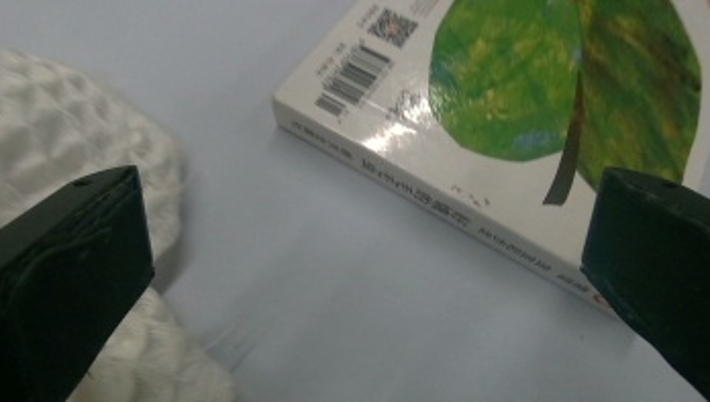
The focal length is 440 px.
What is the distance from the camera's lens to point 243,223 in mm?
145

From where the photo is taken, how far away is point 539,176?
138 millimetres

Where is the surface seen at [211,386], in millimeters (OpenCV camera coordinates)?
(-39, 50, 118)

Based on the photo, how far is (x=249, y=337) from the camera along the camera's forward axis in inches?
5.21

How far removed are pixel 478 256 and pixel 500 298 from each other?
15 millimetres

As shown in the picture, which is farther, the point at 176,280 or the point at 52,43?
the point at 52,43

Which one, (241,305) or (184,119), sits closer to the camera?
(241,305)

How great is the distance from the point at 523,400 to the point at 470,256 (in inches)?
1.71

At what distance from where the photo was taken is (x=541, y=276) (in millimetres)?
142

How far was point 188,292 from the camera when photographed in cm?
13.7

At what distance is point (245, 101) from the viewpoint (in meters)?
0.16

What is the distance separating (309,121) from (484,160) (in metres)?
0.06

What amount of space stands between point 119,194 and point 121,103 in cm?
9.2

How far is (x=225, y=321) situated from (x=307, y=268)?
29mm

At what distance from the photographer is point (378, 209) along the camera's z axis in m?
0.15

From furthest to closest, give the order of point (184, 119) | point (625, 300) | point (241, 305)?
point (184, 119)
point (241, 305)
point (625, 300)

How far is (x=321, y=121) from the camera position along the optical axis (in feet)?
0.47

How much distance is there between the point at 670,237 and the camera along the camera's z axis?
7.0cm

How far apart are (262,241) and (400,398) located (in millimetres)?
63

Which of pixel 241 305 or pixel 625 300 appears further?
pixel 241 305

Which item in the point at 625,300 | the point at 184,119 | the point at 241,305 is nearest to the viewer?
the point at 625,300

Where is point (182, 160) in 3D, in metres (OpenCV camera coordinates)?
(-0.061, -0.014, 0.153)

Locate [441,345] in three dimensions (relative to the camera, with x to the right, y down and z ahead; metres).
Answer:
(0.026, 0.043, 0.133)
